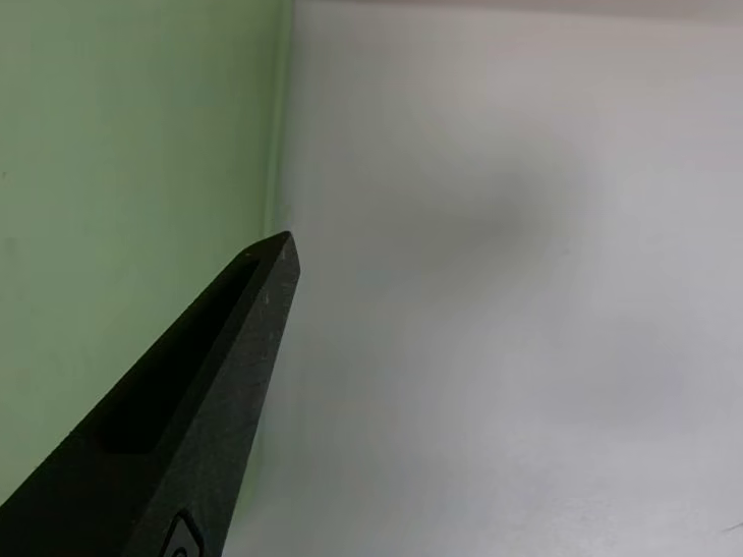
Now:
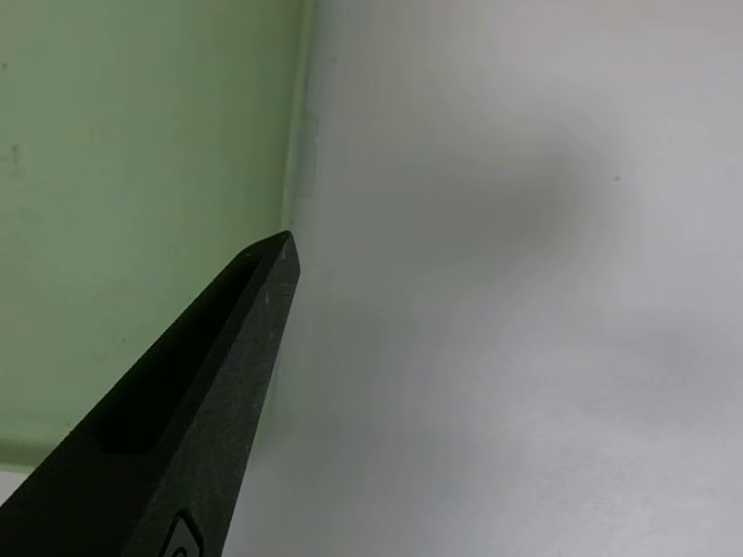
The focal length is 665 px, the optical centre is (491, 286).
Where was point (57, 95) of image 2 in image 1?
[47, 191]
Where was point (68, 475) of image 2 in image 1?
on the gripper
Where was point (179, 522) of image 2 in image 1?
on the gripper
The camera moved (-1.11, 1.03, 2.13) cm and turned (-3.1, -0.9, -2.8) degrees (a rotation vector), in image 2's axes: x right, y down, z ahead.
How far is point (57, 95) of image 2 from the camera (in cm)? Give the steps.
Match in image 1: (47, 191)
Lens distortion: small
Without the rotation = (47, 191) rotated by (3.1, 0.9, 2.8) degrees = (64, 134)
Shift in y = 134 - 95 = 39 px
Pixels from centre = 134 - 286 = -152 px
Depth = (focal length · move down - pixels from centre · move ahead) / shift = (665 · 1.03 - (-152) · 2.13) / 39 = (684.95 - (-323.76)) / 39 = 1008.71 / 39 = 25.9 cm
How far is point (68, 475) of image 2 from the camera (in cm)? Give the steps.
Match in image 1: it moves with the camera, so can't triangulate
Depth ≈ 7.2 cm
